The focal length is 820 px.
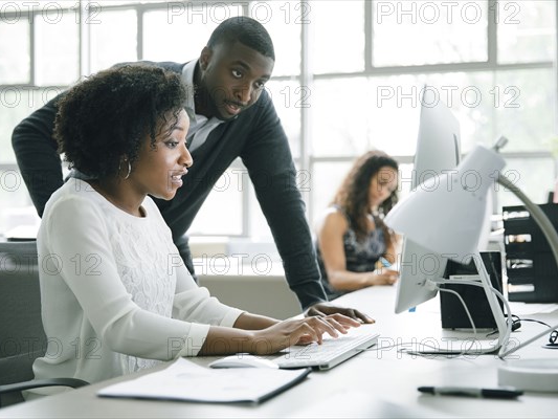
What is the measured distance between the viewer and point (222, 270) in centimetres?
470

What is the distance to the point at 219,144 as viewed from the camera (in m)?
2.36

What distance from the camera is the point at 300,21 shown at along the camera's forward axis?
593 centimetres

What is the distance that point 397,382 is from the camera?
1.13m

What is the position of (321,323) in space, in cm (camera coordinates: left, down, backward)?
(-8, 20, -147)

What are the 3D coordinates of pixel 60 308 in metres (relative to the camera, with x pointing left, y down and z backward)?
(0.40, 0.18, -1.49)

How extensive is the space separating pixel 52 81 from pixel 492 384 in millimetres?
5677

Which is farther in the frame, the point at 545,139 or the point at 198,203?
the point at 545,139

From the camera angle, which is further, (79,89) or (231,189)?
(231,189)

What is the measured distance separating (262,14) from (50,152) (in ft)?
13.9

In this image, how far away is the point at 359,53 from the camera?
5.90 meters

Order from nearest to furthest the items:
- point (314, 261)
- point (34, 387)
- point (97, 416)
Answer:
point (97, 416) → point (34, 387) → point (314, 261)

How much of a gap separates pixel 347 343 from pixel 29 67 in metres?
5.45

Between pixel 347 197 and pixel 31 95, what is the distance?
339 cm

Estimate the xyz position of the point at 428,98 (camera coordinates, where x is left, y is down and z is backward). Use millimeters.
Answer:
(-249, -184, -1372)

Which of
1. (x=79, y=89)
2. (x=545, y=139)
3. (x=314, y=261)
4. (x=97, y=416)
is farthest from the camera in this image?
(x=545, y=139)

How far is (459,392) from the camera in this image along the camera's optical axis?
102 centimetres

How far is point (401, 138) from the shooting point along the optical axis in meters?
5.78

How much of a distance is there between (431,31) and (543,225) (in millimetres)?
4977

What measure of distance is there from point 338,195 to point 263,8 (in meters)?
2.49

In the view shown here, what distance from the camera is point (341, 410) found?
0.95 m

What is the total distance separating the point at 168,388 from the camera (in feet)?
3.41

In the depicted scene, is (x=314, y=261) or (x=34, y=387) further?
(x=314, y=261)
